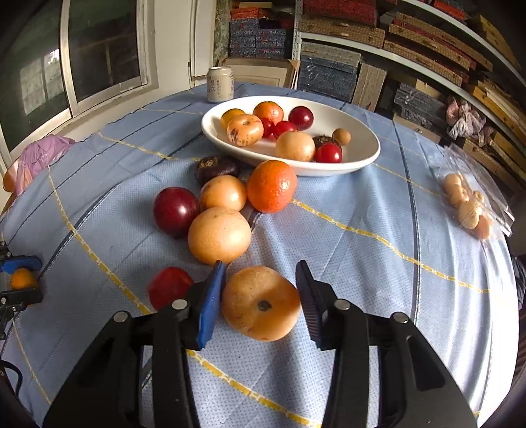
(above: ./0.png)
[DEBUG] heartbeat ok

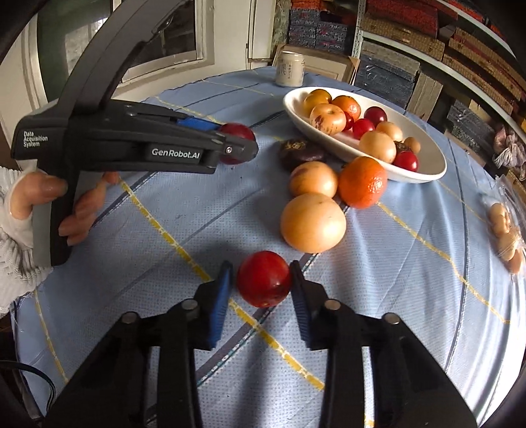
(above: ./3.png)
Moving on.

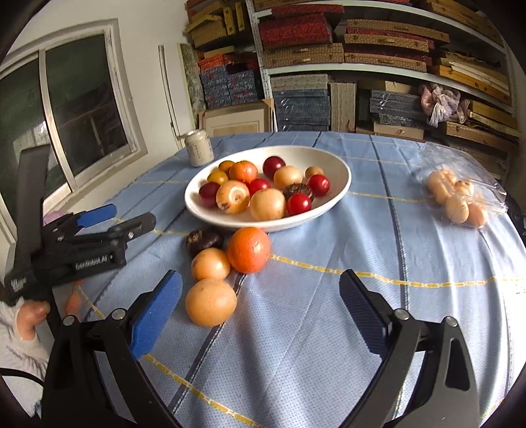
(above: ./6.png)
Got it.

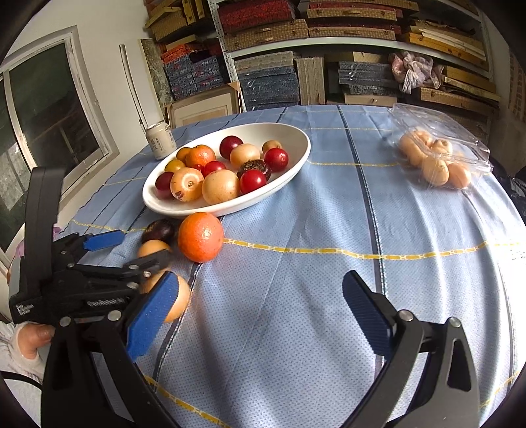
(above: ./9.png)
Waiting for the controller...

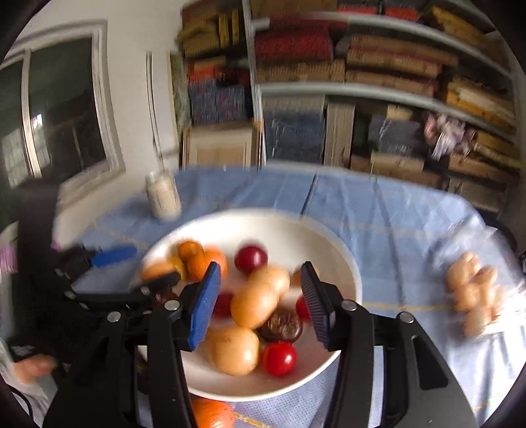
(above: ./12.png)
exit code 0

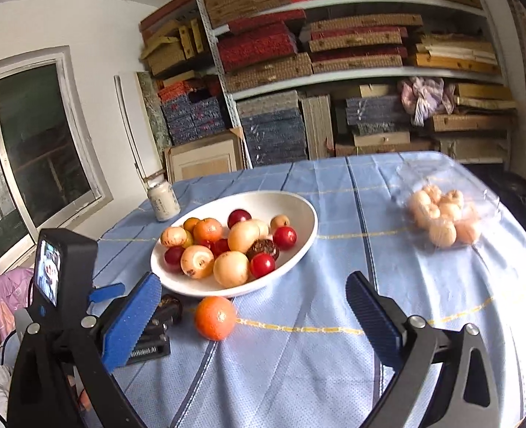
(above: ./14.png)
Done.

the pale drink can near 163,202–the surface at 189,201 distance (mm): 106
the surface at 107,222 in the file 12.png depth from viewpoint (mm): 407
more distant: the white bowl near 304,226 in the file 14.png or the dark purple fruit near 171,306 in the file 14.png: white bowl
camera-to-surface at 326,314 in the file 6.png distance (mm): 153
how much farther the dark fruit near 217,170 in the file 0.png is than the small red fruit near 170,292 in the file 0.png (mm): 90
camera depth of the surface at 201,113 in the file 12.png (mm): 1414
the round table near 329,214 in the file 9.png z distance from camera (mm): 201
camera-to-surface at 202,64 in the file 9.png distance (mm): 1170
